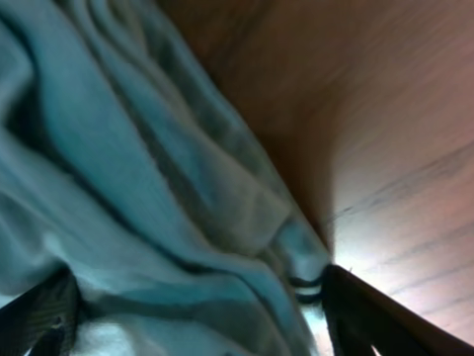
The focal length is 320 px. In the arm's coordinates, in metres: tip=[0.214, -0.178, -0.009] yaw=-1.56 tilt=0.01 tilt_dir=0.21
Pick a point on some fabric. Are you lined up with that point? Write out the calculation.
Fabric: pixel (76, 159)
Spot straight below the gripper: (196, 294)
Offset right in the picture ≈ -0.029 m
Offset up in the picture ≈ 0.042 m
Picture right, in the arm's axes = (cos(yaw), sin(yaw)) = (cos(-1.56), sin(-1.56)) = (0.011, -1.000)
Picture up, in the arm's axes = (-sin(yaw), cos(yaw)) = (1.000, 0.011)
Move = offset right * picture right + offset up * picture up = -0.029 * (0.011, -1.000) + 0.042 * (1.000, 0.011) = (0.042, 0.029) m
Target = tip + move = (0.214, -0.178) + (0.042, 0.029) = (0.256, -0.149) m
Length of the move = sqrt(0.042^2 + 0.029^2) = 0.051 m
Lined up (within 0.02 m)? 0.051 >= 0.02, so no
